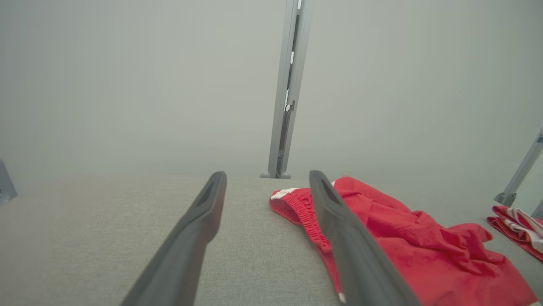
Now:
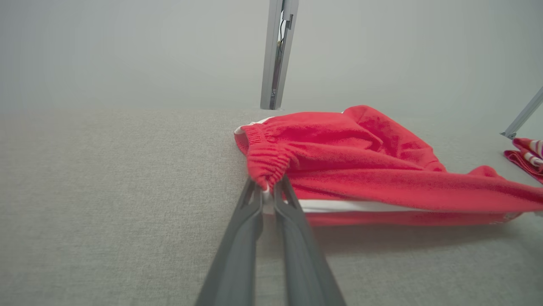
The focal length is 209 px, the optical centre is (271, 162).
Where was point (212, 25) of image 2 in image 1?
[230, 108]
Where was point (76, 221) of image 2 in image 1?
[122, 277]
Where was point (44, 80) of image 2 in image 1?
[87, 146]
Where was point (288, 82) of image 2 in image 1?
[292, 151]
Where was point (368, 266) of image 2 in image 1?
out of view
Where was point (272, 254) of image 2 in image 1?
out of view
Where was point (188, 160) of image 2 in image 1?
hidden
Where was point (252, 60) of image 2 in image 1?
[262, 134]
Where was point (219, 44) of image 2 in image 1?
[235, 122]
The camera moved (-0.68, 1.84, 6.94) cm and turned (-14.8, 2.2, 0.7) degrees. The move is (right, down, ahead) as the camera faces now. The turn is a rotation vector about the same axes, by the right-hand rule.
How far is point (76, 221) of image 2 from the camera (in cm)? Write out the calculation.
Match in image 1: (122, 277)
Lens distortion: too large to triangulate
Estimated depth ≈ 16.4 cm
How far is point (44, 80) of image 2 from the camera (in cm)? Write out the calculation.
Match in image 1: (87, 146)
Lens distortion: too large to triangulate
Estimated depth ≈ 54.4 cm
